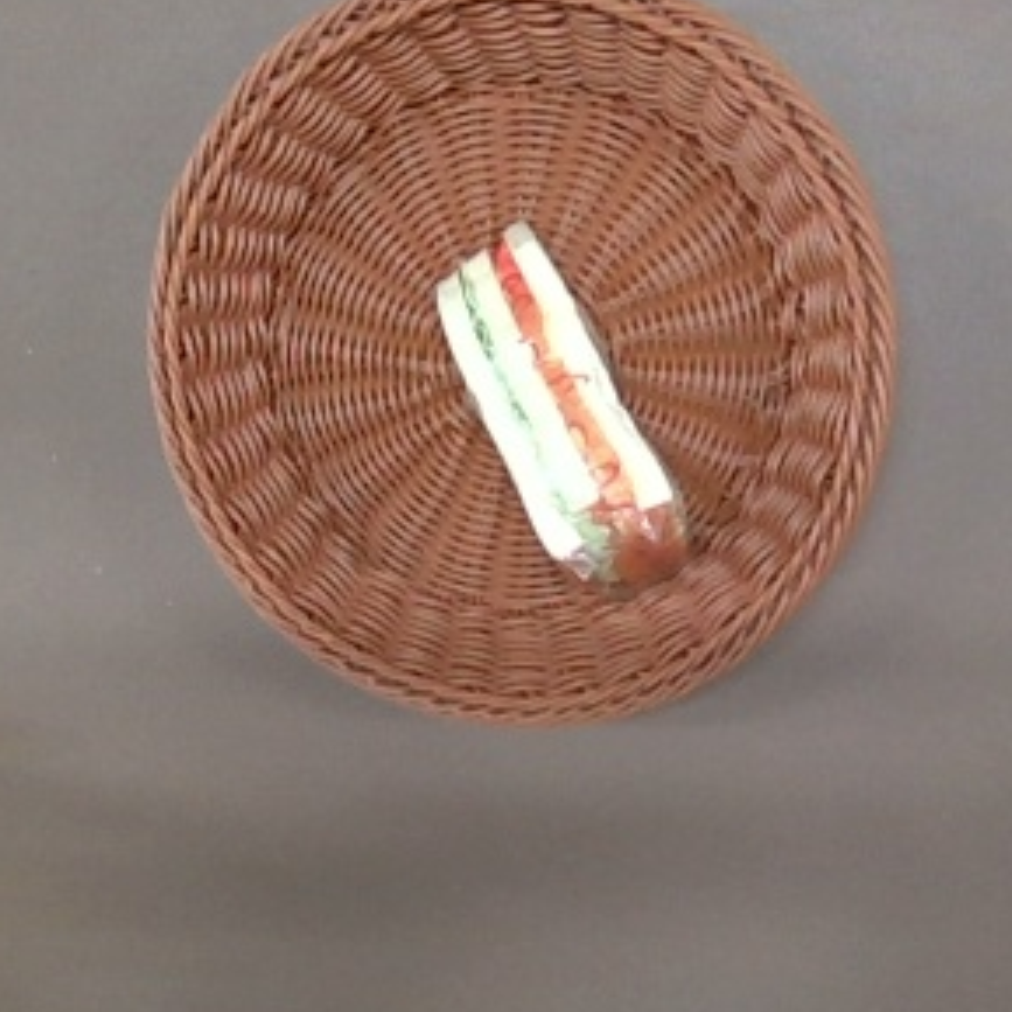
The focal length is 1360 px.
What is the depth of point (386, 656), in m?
0.574
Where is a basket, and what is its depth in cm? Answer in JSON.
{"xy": [481, 92], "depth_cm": 54.5}
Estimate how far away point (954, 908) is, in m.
0.632
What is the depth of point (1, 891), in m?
0.667
